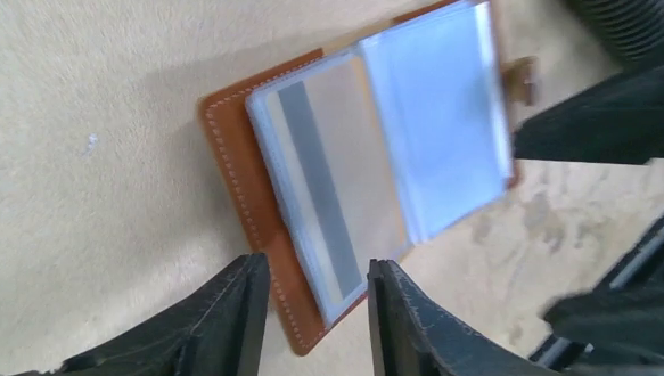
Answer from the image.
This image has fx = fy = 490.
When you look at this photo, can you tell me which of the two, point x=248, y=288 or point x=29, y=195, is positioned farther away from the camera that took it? point x=29, y=195
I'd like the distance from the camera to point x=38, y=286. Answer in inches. 6.3 inches
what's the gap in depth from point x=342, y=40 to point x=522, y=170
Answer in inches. 2.8 inches
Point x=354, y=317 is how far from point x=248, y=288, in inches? 4.3 inches
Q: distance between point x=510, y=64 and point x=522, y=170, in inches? 2.4 inches
